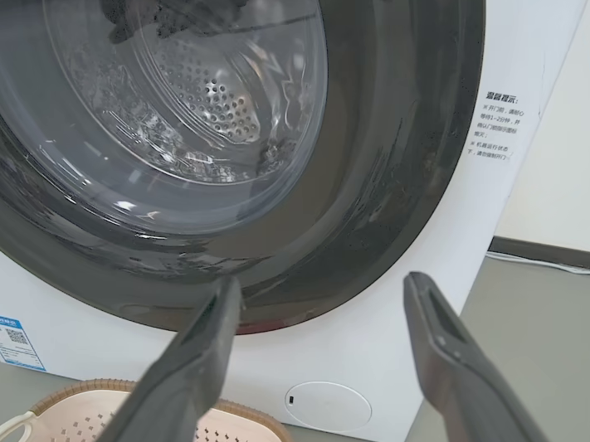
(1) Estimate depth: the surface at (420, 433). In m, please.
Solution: 0.584 m
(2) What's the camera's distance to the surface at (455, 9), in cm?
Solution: 24.6 cm
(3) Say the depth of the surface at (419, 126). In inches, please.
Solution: 11.5 in
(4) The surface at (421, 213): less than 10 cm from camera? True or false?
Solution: false
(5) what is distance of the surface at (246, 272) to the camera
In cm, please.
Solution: 40.4 cm
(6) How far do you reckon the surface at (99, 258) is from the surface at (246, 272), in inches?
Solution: 6.2 in
